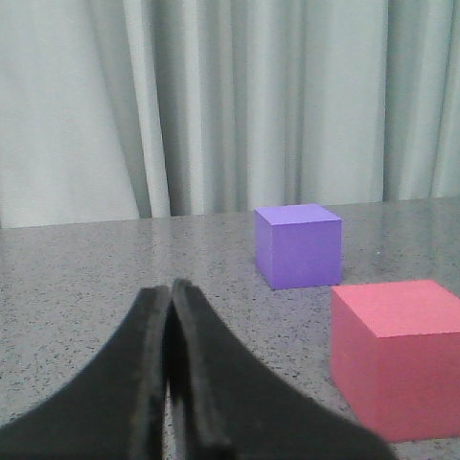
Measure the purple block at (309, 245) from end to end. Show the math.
True span ≈ 7.7 cm
Opposite edges: (256, 248), (340, 244)
Span in the image = √((340 − 256)² + (248 − 244)²) = 84 px
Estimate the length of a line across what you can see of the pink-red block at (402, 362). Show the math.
True span ≈ 8.3 cm
Opposite edges: (402, 282), (402, 440)
Span in the image = 440 − 282 = 158 px
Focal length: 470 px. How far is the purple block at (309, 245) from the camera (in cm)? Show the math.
Distance = focal length × true span / span in the image = 470 × 7.7 / 84 = 43.1 cm
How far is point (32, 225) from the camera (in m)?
0.678
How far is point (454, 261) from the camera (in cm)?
45.2
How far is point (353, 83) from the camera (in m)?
0.639
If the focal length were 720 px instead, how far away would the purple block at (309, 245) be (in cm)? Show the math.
Distance = focal length × true span / span in the image = 720 × 7.7 / 84 = 66.0 cm
